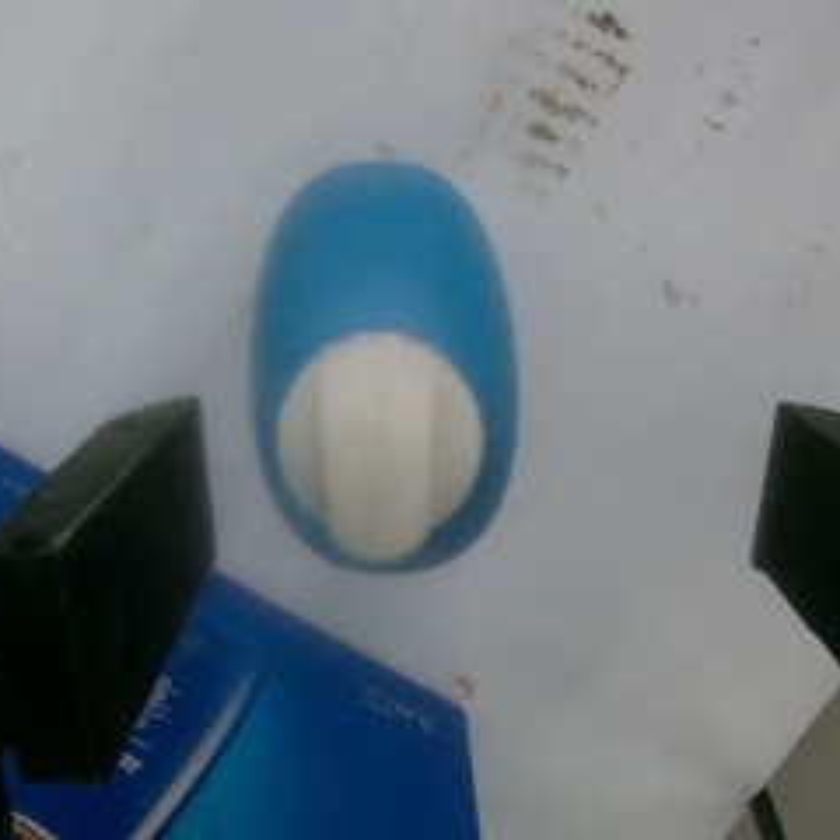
Operator: Confirm or deny: the white cap is wider than 10 mm. (yes/no)
Robot: Yes.
Operator: how far between the white cap at (379, 442) and the blue bottle at (383, 334)
Robot: That's roughly 20 mm.
Operator: i need the depth for the white cap
Robot: Estimated at 113 mm.
Operator: Depth reading at the blue bottle?
Robot: Somewhere near 123 mm.
